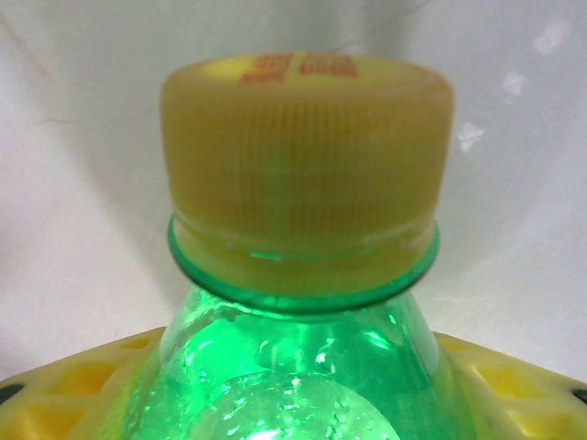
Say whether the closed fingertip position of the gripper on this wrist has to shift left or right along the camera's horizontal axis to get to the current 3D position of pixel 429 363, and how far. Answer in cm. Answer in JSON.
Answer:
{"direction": "right", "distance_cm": 3.0}

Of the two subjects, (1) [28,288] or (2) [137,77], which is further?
(1) [28,288]

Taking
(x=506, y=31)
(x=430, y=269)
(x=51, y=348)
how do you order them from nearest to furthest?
1. (x=506, y=31)
2. (x=430, y=269)
3. (x=51, y=348)

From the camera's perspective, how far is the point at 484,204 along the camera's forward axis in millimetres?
84

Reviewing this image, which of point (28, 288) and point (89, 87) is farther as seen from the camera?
point (28, 288)

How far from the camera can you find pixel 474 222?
0.09m

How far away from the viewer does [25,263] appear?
109mm

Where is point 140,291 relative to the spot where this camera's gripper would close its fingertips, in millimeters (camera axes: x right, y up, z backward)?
(-47, 12, -15)

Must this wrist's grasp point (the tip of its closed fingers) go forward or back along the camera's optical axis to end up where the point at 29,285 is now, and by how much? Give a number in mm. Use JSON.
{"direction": "forward", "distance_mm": 19}

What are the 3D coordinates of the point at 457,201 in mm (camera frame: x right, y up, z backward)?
(39, 4, -84)

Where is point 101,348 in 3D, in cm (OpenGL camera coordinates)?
(-4.2, -2.8, -7.9)

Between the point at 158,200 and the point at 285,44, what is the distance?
0.05 meters

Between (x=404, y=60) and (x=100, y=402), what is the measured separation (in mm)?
83

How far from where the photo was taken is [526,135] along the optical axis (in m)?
0.07

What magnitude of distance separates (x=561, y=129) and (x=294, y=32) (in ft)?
0.19

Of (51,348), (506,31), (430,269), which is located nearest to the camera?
(506,31)

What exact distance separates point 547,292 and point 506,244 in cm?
2.0

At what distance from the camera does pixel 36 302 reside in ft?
0.38

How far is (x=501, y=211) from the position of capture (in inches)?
3.31

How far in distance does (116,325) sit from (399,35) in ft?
0.38

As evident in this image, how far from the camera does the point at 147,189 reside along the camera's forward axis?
91 mm

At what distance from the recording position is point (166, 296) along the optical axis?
10.9 centimetres

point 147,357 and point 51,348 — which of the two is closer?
point 147,357

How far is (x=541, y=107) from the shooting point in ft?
0.24

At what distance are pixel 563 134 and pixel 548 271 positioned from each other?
1.43 inches

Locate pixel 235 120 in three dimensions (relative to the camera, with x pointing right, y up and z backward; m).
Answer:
(-0.013, 0.022, -0.081)

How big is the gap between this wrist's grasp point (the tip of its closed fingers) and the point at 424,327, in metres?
0.04
